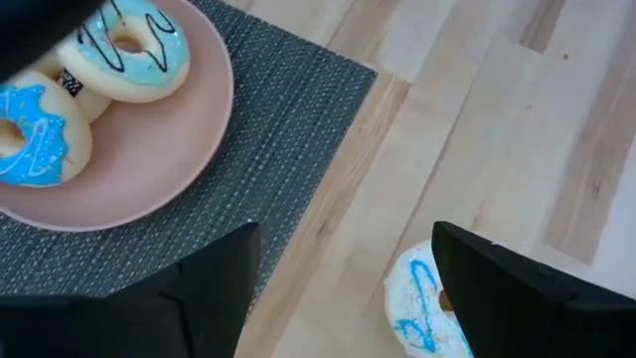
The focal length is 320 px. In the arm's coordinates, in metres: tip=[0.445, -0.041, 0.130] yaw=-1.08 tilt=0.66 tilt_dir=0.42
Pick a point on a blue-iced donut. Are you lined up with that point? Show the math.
Blue-iced donut: at (45, 129)
Spot straight below the gripper: (325, 264)
Offset right in the image: about -0.176 m
Offset up in the image: about 0.076 m
Image right, in the arm's axes = (cos(yaw), sin(yaw)) = (cos(-1.08), sin(-1.08)) = (0.471, -0.882)
Image up, in the arm's axes = (-sin(yaw), cos(yaw)) = (0.882, 0.471)
Move = offset right * image right + offset up * image up = -0.176 * (0.471, -0.882) + 0.076 * (0.882, 0.471) = (-0.016, 0.191) m
Target = tip + move = (0.445, -0.041) + (-0.016, 0.191) = (0.429, 0.150) m
Length of the move = sqrt((-0.016)^2 + 0.191^2) = 0.192 m
Lined up (within 0.02 m)? 0.192 >= 0.02, so no
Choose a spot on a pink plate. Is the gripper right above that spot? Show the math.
Pink plate: at (157, 138)
Spot straight below the gripper: (325, 264)
Offset right in the image: about -0.128 m
Offset up in the image: about 0.091 m
Image right, in the arm's axes = (cos(yaw), sin(yaw)) = (cos(-1.08), sin(-1.08)) = (0.471, -0.882)
Image up, in the arm's axes = (-sin(yaw), cos(yaw)) = (0.882, 0.471)
Move = offset right * image right + offset up * image up = -0.128 * (0.471, -0.882) + 0.091 * (0.882, 0.471) = (0.020, 0.156) m
Target = tip + move = (0.445, -0.041) + (0.020, 0.156) = (0.465, 0.115) m
Length of the move = sqrt(0.020^2 + 0.156^2) = 0.157 m
Lined up (within 0.02 m)? 0.157 >= 0.02, so no
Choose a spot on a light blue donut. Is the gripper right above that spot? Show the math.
Light blue donut: at (32, 168)
Spot straight below the gripper: (325, 264)
Offset right in the image: about -0.191 m
Offset up in the image: about 0.056 m
Image right, in the arm's axes = (cos(yaw), sin(yaw)) = (cos(-1.08), sin(-1.08)) = (0.471, -0.882)
Image up, in the arm's axes = (-sin(yaw), cos(yaw)) = (0.882, 0.471)
Move = offset right * image right + offset up * image up = -0.191 * (0.471, -0.882) + 0.056 * (0.882, 0.471) = (-0.041, 0.195) m
Target = tip + move = (0.445, -0.041) + (-0.041, 0.195) = (0.404, 0.154) m
Length of the move = sqrt((-0.041)^2 + 0.195^2) = 0.199 m
Lined up (within 0.02 m)? 0.199 >= 0.02, so no
